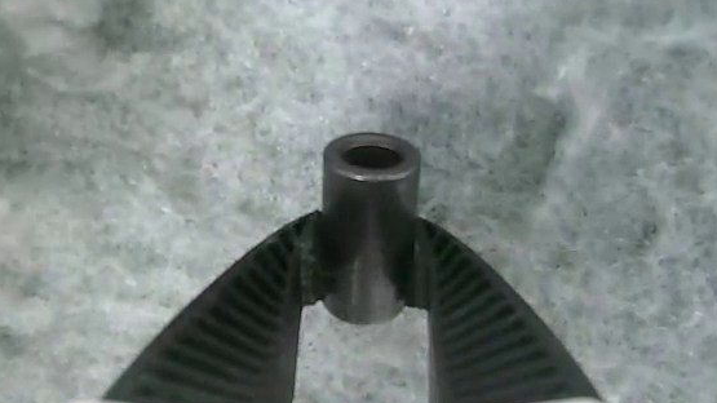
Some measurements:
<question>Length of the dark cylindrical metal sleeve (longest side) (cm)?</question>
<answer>Estimated 3.9 centimetres.</answer>
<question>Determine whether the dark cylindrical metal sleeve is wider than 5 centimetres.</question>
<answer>No.</answer>
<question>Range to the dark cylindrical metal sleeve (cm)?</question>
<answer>It's 11.2 centimetres away.</answer>
